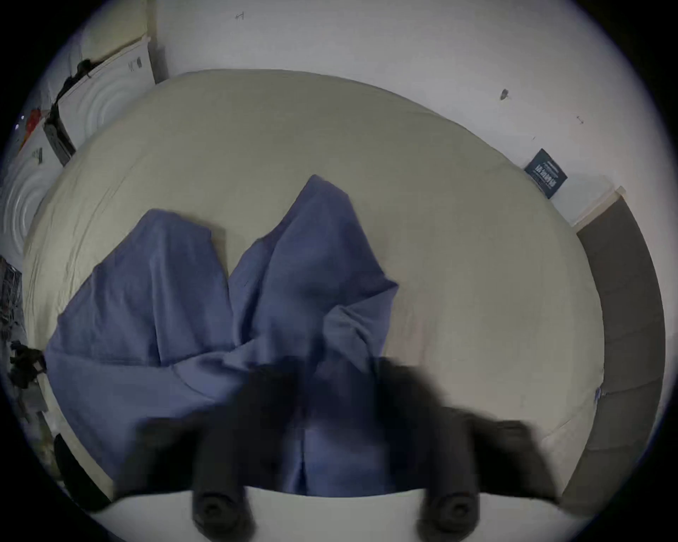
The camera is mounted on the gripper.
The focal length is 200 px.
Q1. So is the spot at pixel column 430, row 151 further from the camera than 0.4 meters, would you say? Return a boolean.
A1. false

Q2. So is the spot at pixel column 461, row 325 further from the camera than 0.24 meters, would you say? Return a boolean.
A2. false

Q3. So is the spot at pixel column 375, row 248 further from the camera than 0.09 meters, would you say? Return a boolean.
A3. true

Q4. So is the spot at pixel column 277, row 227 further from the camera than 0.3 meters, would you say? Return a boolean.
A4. false

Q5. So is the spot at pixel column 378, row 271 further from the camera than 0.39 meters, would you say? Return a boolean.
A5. false

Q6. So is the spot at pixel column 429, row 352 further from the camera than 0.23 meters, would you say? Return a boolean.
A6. false

